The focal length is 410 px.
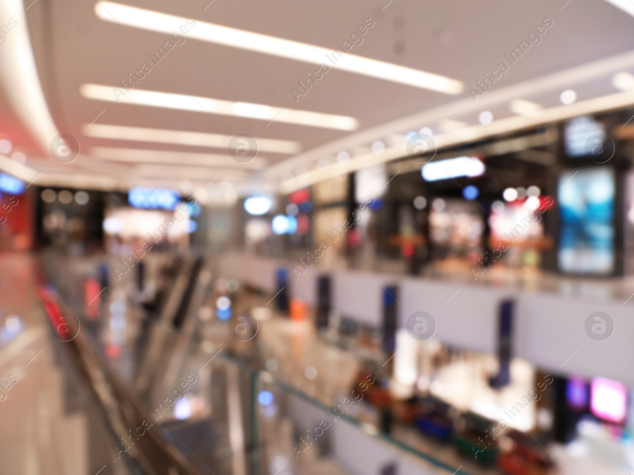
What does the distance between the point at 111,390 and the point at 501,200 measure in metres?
12.1

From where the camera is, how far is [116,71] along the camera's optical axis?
6.60 m

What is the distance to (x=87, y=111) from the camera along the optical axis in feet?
29.4

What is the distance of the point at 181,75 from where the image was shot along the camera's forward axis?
684 centimetres

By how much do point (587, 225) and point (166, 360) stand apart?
9035 mm

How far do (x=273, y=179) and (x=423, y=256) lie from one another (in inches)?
421

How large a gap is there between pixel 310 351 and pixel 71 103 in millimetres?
10782

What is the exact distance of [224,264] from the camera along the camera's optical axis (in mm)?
17047

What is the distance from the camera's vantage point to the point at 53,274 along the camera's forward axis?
33.0 feet

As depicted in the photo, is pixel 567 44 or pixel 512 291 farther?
pixel 512 291

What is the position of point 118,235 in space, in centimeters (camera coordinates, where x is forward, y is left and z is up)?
(2604, 1227, 14)

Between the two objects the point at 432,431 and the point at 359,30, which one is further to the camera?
the point at 432,431

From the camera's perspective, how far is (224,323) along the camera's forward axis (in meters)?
15.3

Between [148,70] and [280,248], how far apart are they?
1015 centimetres

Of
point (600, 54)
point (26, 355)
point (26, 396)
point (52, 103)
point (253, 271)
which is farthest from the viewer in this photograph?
point (253, 271)

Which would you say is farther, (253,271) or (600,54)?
(253,271)

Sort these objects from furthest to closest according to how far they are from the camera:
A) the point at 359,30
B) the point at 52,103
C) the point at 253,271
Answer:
1. the point at 253,271
2. the point at 52,103
3. the point at 359,30

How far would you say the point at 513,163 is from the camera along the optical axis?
10.8m

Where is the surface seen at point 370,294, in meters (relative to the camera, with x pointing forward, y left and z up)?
(10.02, -1.33, -1.38)

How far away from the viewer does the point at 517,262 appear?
967cm

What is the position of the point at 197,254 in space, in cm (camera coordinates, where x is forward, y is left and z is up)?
(1671, 479, -70)

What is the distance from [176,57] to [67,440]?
5.30 m

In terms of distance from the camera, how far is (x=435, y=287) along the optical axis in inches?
330
